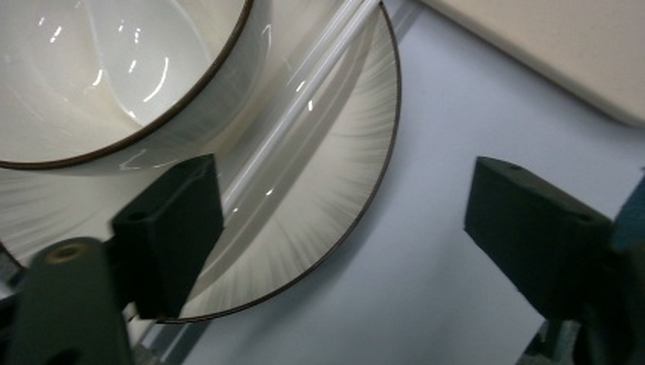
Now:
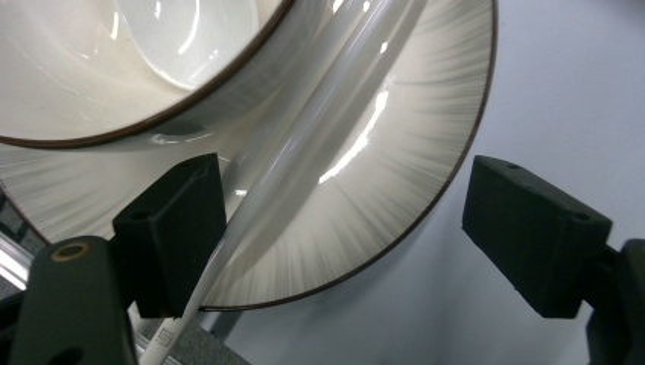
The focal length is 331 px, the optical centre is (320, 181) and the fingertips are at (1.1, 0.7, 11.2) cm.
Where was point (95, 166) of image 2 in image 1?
[62, 189]
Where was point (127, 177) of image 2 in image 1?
[91, 200]
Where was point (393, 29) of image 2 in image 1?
[336, 90]
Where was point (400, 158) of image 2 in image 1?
[328, 198]
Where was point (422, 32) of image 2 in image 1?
[357, 93]
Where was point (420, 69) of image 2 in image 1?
[351, 124]
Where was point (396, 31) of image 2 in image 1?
[339, 91]
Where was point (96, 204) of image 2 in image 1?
[58, 224]
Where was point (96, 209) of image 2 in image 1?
[59, 227]
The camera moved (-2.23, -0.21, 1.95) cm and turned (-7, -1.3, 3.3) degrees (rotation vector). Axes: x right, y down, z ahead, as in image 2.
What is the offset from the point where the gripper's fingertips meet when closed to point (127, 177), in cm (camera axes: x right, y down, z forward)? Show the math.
Match in image 1: (91, 200)
Lens distortion: small
Corrected for the turn = (91, 200) rotated by (7, 1.3, -3.3) degrees = (103, 172)
Parallax in x = 103 − 127 = -24 px
Pixels from centre = 103 − 320 = -217 px
Depth = (focal length × move right − pixels from centre × move ahead) ÷ parallax = (331 × (-2.23) − (-217) × 1.95) ÷ (-24) = (-738.13 − (-423.15)) ÷ (-24) = -314.98 ÷ (-24) = 13.1 cm
Right of the camera ≈ -7.8 cm
Down from the camera ≈ -0.2 cm
From the fingertips = (right, down, depth) − fingertips = (-7.8, -0.2, 13.1) − (1.1, 0.7, 11.2) = (-8.9, -0.9, 1.9) cm
Between the fingers? no
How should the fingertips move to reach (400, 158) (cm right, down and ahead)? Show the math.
Match in image 1: (328, 198)
Lens distortion: small
Corrected for the turn = (328, 198) rotated by (7, 1.3, -3.3) degrees = (335, 157)
Parallax in x = 335 − 400 = -65 px
Pixels from centre = 335 − 320 = 15 px
Depth = (focal length × move right − pixels from centre × move ahead) ÷ parallax = (331 × (-2.23) − 15 × 1.95) ÷ (-65) = (-738.13 − 29.25) ÷ (-65) = -767.38 ÷ (-65) = 11.8 cm
Right of the camera = (x − centre x) × depth ÷ focal length = (400 − 320) × 11.8 ÷ 331 = 2.9 cm
Down from the camera = (y − centre y) × depth ÷ focal length = (158 − 181) × 11.8 ÷ 331 = -0.8 cm
From the fingertips = (right, down, depth) − fingertips = (2.9, -0.8, 11.8) − (1.1, 0.7, 11.2) = (1.8, -1.5, 0.6) cm
Between the fingers? maybe
